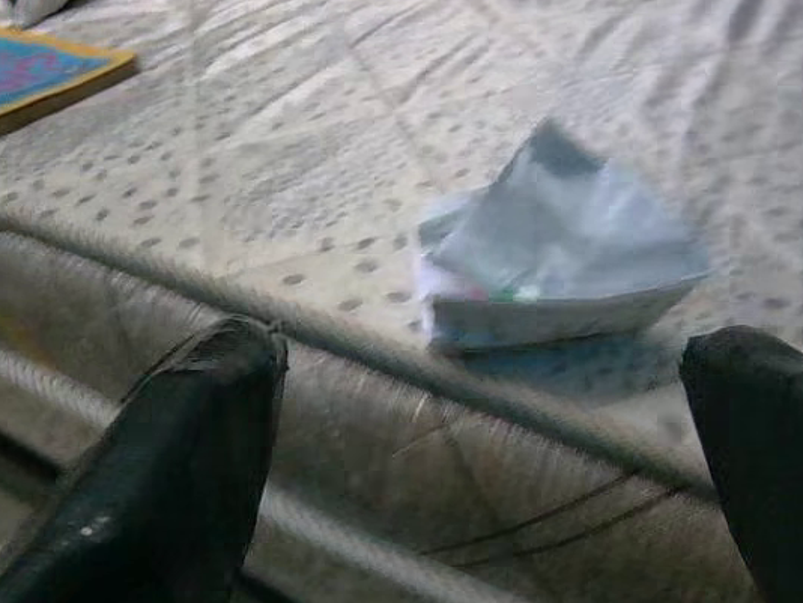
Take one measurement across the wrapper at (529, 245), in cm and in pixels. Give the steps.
Real span ≈ 5.6 cm
Endpoints: (482, 188), (602, 333)
Span in pixels = √((602 - 482)² + (333 - 188)²) = 188 px
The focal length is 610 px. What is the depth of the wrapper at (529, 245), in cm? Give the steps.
Depth = focal length × real span / span in pixels = 610 × 5.6 / 188 = 18.2 cm
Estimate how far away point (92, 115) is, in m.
0.32
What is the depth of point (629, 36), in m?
0.34
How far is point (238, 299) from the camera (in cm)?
21.0
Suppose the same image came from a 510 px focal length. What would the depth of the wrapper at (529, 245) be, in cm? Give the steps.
Depth = focal length × real span / span in pixels = 510 × 5.6 / 188 = 15.2 cm
